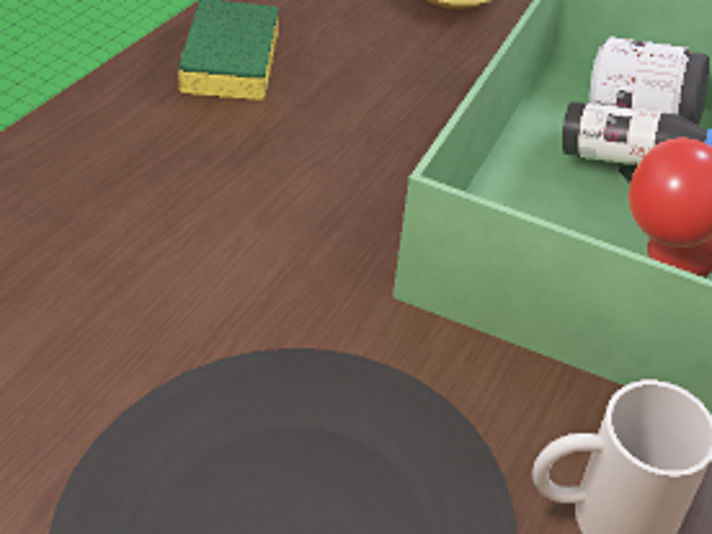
- the depth at the mug seen at (628, 491)? Measure in m. Roughly is fine.
- Around 0.63 m.
- What distance is there between the spot at (635, 212) and the spot at (150, 478)? Measure in m. Roughly is fine.
- Around 0.37 m.
- Let me know the depth of the bottle seen at (628, 132). Measure in m. Roughly is fine.
- Around 0.87 m.
- Which sits further from the lens, the spot at (254, 78) or the spot at (478, 303)?
- The spot at (254, 78).
- how far the mug seen at (628, 491) from the bottle seen at (628, 132)
Measure in m. Roughly is fine.
- Around 0.34 m.
- does the spot at (150, 478) exceed 0.3 m in distance from the camera
(yes/no)
- Yes.
- How far is the spot at (635, 212) from me, looking through this camera? Measure in m. Roughly is fine.
- Around 0.77 m.
- Out of the spot at (692, 94) and the spot at (540, 65), which one is the farther away?
- The spot at (540, 65).
